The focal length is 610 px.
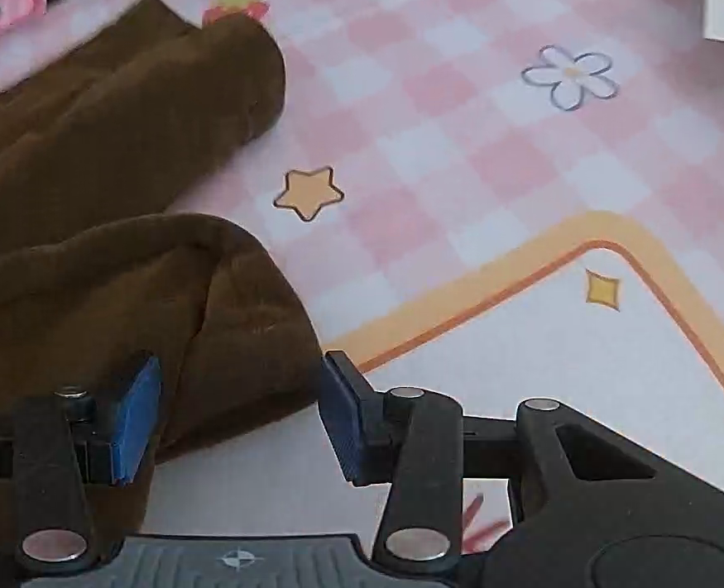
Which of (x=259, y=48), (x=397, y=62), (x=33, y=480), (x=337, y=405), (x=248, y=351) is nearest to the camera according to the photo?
(x=33, y=480)

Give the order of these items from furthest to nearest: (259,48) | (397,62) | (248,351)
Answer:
(397,62) → (259,48) → (248,351)

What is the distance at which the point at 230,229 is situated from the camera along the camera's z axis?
18.5 cm

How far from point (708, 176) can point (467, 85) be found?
107 mm

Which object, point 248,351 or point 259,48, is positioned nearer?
point 248,351

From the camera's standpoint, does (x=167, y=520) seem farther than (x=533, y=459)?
Yes

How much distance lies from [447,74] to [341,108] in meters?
0.049

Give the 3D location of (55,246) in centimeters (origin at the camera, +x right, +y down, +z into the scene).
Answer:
(-9.6, -1.4, 17.7)

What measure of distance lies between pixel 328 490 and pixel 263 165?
0.128 meters

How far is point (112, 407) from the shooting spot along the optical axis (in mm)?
94

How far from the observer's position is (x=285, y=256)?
0.211 m

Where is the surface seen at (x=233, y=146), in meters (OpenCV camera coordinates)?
(-0.049, -0.057, 0.232)

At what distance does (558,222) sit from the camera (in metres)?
0.205

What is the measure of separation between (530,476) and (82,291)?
150mm

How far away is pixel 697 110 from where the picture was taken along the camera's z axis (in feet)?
0.737

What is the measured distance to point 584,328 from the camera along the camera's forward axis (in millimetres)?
184

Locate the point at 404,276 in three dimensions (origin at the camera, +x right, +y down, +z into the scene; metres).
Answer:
(0.014, -0.005, 0.202)

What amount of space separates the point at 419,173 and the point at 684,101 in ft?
0.405

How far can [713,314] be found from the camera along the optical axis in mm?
180

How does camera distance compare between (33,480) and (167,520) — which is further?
(167,520)

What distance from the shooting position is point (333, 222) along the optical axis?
0.216 metres

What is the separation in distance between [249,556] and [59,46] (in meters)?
0.342

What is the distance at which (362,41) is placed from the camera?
0.270m
